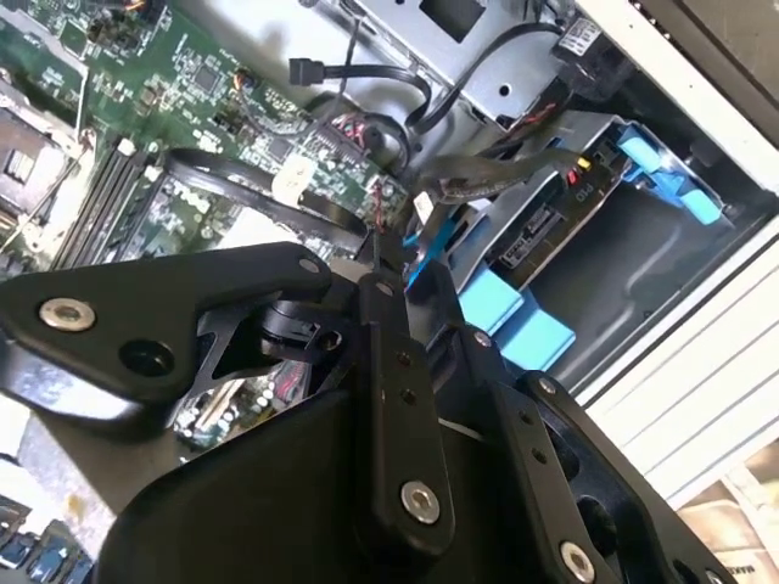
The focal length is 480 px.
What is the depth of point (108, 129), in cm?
30.3
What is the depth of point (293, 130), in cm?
30.3
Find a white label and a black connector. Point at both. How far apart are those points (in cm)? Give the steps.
White label: pixel (293, 179), depth ≈ 20.0 cm
Black connector: pixel (307, 72), depth ≈ 26.2 cm
Difference in the image plane ≈ 7.4 cm
Depth difference = 26.2 − 20.0 = 6.2 cm
Distance = √(difference in the image plane² + depth difference²) = √(7.4² + 6.2²) = 9.7 cm
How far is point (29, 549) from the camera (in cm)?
29.3
